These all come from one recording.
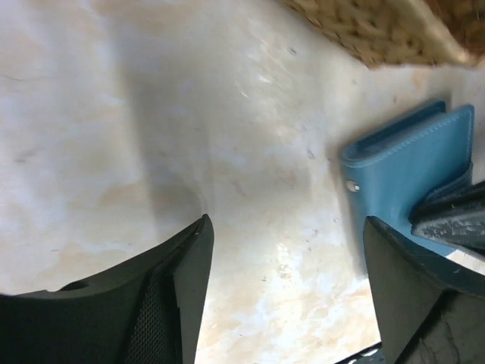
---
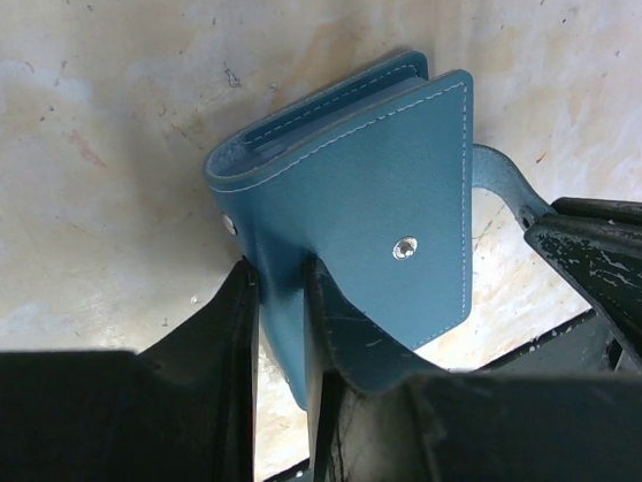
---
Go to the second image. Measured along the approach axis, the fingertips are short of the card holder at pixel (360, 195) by 1.0 cm.
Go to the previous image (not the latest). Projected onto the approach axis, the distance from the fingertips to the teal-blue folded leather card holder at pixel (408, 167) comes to 3.5 cm.
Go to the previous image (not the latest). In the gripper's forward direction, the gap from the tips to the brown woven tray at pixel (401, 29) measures 1.5 cm.
